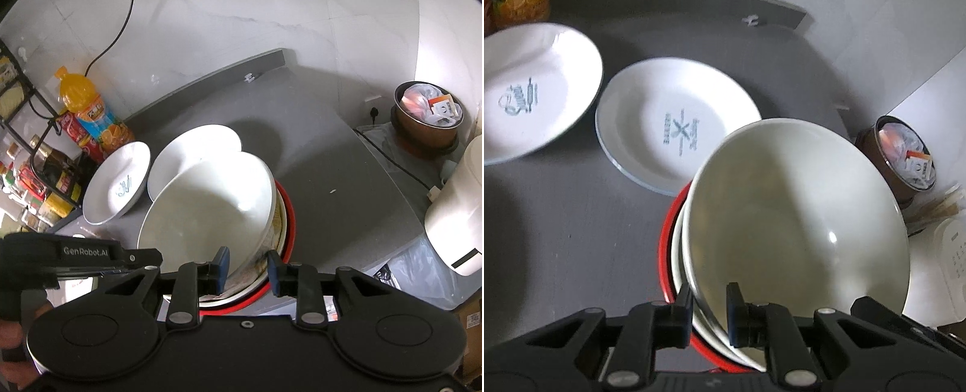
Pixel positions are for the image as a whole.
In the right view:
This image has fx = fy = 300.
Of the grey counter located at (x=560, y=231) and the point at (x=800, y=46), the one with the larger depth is the point at (x=800, y=46).
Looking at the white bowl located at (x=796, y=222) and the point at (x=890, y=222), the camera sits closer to the point at (x=890, y=222).
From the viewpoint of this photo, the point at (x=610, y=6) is 38 centimeters away.
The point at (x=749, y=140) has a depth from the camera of 17 centimeters.
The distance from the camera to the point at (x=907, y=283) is 16 centimeters.
